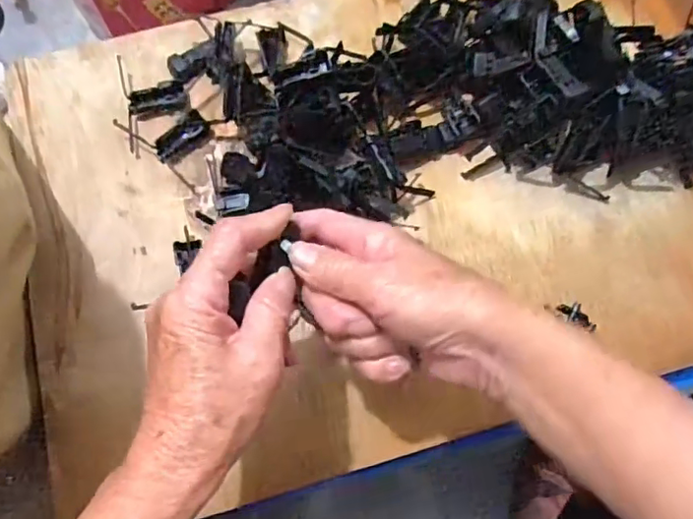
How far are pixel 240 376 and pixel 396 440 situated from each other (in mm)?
177

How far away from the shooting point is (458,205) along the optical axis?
0.45 m

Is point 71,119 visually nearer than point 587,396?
No

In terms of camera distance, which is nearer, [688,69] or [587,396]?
[587,396]

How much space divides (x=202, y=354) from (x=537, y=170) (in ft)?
1.03

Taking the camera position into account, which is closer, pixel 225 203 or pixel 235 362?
pixel 235 362

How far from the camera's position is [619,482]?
0.25m

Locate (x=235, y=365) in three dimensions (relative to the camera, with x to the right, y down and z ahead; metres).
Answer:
(-0.050, 0.047, 0.257)

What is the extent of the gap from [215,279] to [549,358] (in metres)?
0.16

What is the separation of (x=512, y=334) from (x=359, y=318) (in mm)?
74

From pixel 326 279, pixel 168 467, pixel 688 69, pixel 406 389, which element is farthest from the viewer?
pixel 688 69

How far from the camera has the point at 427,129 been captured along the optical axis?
0.46m

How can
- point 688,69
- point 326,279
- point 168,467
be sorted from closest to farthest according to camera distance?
point 168,467 < point 326,279 < point 688,69

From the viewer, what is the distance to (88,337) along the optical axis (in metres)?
0.42

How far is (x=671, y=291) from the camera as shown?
42.7 centimetres

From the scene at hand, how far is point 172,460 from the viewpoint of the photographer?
0.799 feet

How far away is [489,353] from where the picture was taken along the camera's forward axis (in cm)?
26.8

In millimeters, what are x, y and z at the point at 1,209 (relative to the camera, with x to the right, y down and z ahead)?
(-197, -28, 328)

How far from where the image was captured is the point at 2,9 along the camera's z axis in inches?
35.32

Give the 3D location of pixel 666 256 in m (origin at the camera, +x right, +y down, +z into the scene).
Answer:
(0.244, -0.003, 0.438)

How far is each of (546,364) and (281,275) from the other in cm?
13.6

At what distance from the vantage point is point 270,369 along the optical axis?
10.40 inches

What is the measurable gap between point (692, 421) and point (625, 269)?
204 mm
